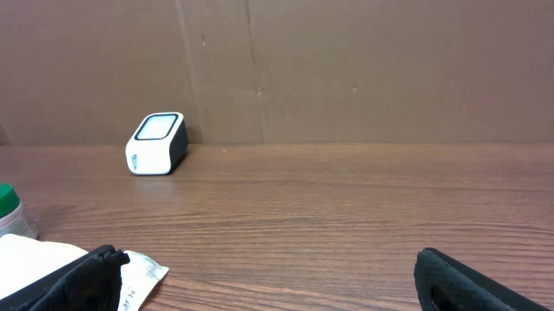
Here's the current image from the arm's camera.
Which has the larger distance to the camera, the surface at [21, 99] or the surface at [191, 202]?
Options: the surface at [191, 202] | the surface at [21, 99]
the surface at [21, 99]
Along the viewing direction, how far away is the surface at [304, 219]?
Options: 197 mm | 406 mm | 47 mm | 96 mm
406 mm
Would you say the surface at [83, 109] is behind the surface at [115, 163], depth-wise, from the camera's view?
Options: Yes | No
Yes
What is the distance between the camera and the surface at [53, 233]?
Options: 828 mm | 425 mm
425 mm
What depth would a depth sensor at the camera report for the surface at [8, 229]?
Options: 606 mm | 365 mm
365 mm
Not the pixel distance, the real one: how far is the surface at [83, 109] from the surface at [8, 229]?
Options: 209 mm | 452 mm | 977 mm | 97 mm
452 mm
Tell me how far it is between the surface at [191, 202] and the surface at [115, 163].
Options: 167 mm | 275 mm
275 mm
